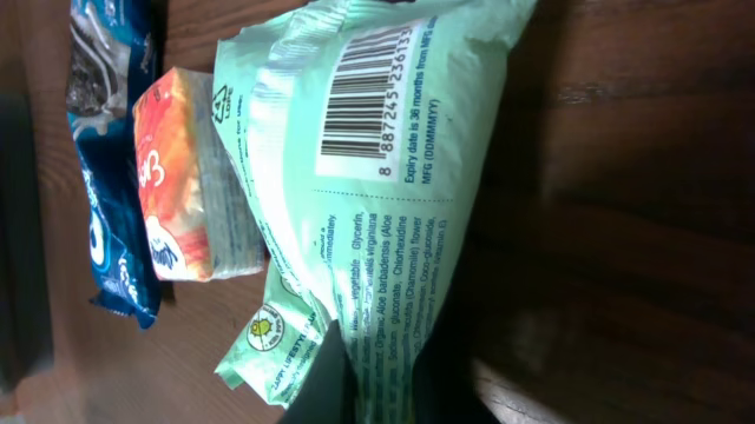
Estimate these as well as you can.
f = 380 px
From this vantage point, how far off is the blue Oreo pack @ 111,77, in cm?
Roughly 17.5 cm from the viewpoint.
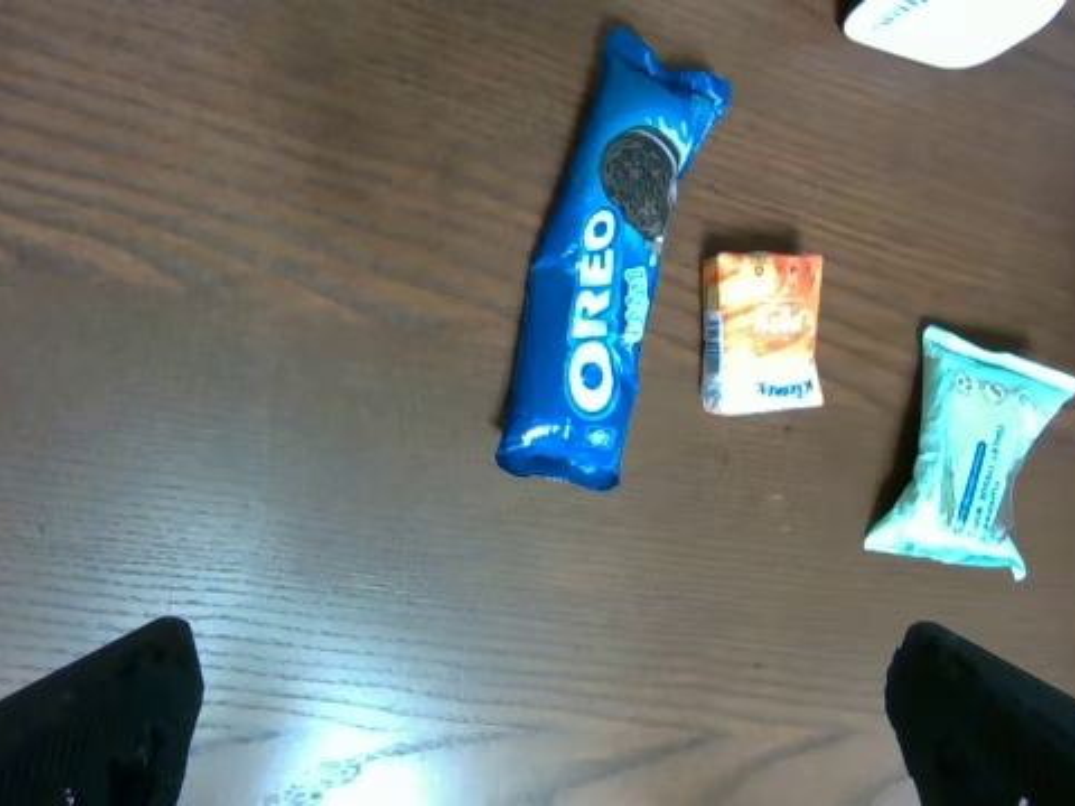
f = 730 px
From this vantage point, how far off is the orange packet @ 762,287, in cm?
Roughly 33.1 cm from the viewpoint.
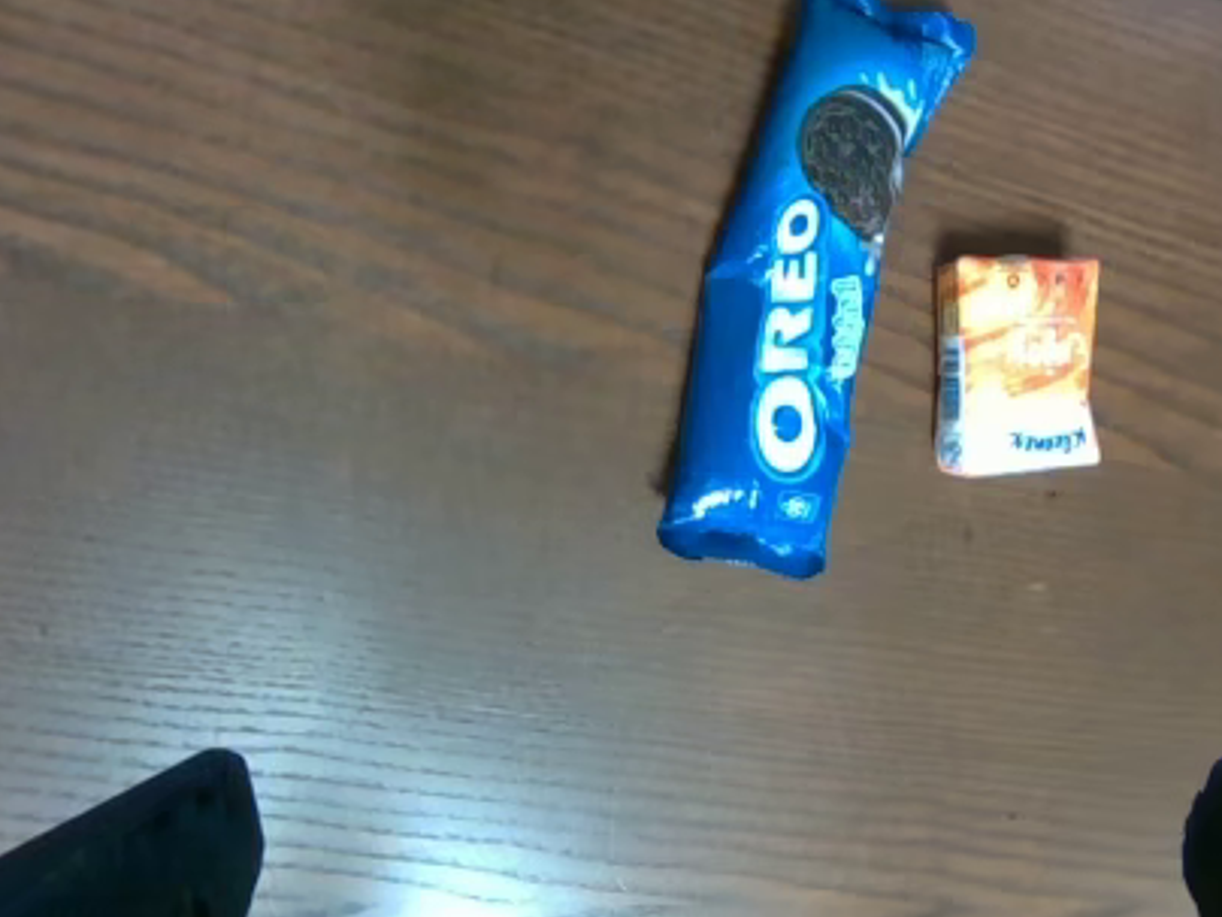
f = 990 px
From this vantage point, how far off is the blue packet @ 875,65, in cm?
Roughly 31.0 cm from the viewpoint.
